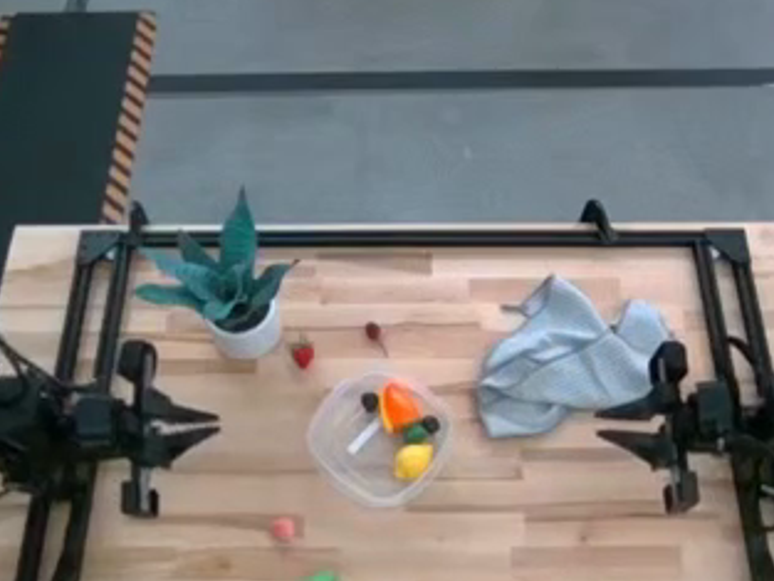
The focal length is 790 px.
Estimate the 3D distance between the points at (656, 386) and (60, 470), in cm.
69.5
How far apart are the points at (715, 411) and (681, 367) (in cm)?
8.6
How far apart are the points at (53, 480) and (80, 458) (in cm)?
12.1
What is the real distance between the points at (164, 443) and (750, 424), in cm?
61.9
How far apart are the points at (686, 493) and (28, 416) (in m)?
0.660
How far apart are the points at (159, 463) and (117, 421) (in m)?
0.062
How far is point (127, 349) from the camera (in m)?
0.840
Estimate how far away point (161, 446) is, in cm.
82.0
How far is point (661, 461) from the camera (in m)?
0.836
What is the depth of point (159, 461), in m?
0.832
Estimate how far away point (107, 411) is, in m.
0.775
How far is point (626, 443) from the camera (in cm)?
85.7
